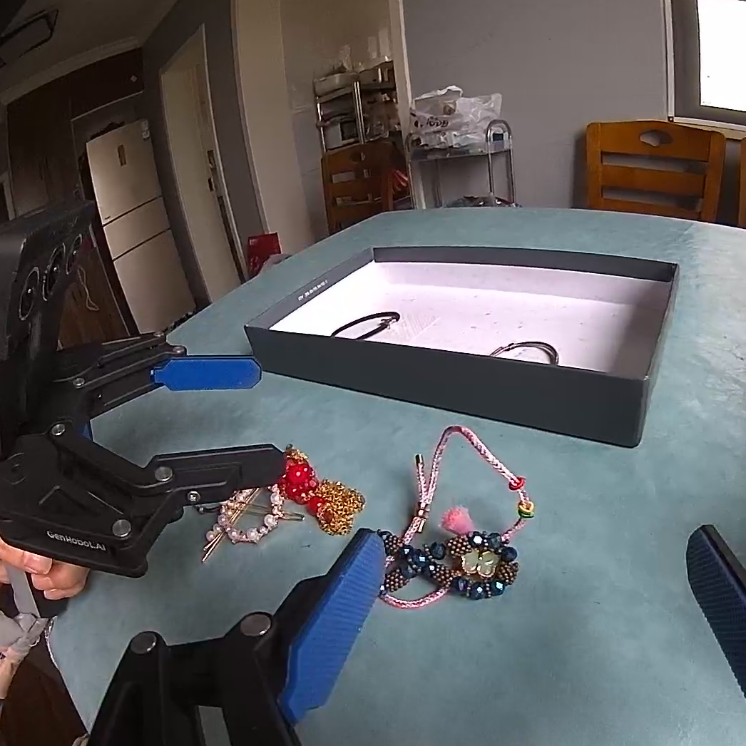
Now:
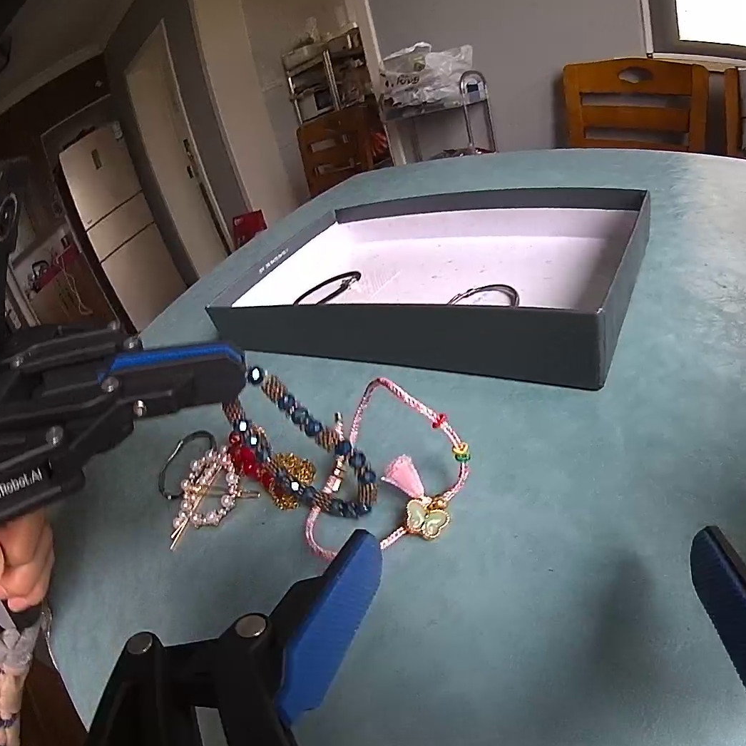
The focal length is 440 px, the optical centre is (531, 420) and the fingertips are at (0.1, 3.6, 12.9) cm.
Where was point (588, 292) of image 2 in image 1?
[622, 357]
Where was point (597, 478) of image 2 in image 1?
[634, 524]
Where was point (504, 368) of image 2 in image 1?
[548, 421]
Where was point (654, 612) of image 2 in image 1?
[686, 639]
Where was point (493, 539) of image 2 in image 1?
[543, 574]
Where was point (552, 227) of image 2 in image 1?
[586, 291]
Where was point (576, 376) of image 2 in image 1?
[616, 434]
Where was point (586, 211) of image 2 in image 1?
[619, 278]
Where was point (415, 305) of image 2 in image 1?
[461, 354]
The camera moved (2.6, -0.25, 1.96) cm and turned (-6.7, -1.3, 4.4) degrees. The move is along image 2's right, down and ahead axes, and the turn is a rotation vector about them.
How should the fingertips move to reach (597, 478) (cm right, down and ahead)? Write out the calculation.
Match in image 1: (634, 524)
Lens distortion: too large to triangulate
Depth ≈ 16.4 cm
Right of the camera = (x - centre x) × depth / focal length = (597 - 531) × 16.4 / 440 = 2.5 cm
Down from the camera = (y - centre y) × depth / focal length = (478 - 420) × 16.4 / 440 = 2.2 cm
Offset = (right, down, depth) - fingertips = (2.5, 2.2, 16.4) - (0.1, 3.6, 12.9) = (2.4, -1.4, 3.5) cm
Between the fingers? no
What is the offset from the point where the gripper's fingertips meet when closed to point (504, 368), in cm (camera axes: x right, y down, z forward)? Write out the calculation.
Match in image 1: (548, 421)
Lens distortion: small
Without the rotation = (548, 421) rotated by (6.7, 1.3, -4.4) degrees = (556, 368)
Shift in x = 556 - 504 = 52 px
Pixels from centre = 556 - 531 = 25 px
Depth = (focal length × move right - pixels from centre × move ahead) / shift = (440 × 2.6 - 25 × 1.96) / 52 = (1144 - 49) / 52 = 1095 / 52 = 21.1 cm
Right of the camera = (x - centre x) × depth / focal length = (504 - 531) × 21.1 / 440 = -1.3 cm
Down from the camera = (y - centre y) × depth / focal length = (368 - 420) × 21.1 / 440 = -2.5 cm
Offset = (right, down, depth) - fingertips = (-1.3, -2.5, 21.1) - (0.1, 3.6, 12.9) = (-1.4, -6.1, 8.2) cm
Between the fingers? no
